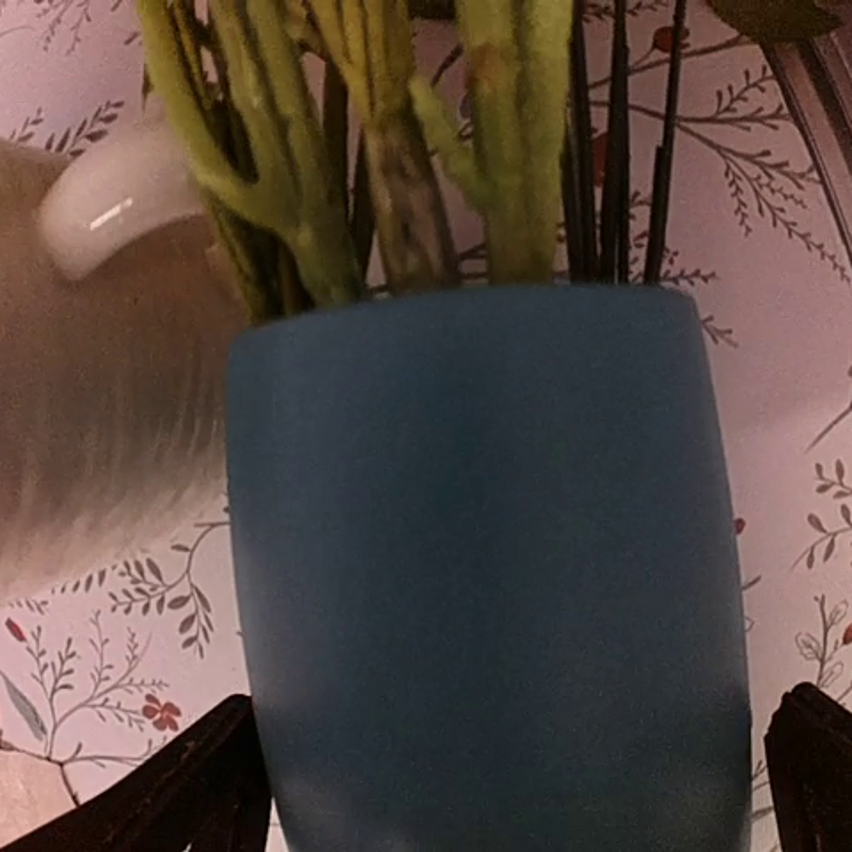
Operator: Would the cream mug be cut away before the middle if you cropped the photo bit by bit from its left side?
1. yes
2. no
Robot: 1. yes
Operator: If the photo were read like a map with north at the top, which of the vase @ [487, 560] or the cream mug would be further north?
1. the cream mug
2. the vase
Robot: 1. the cream mug
Operator: Someone named the side of the cream mug that the vase is on and got it right. Which side did they name, right or left?
1. left
2. right
Robot: 2. right
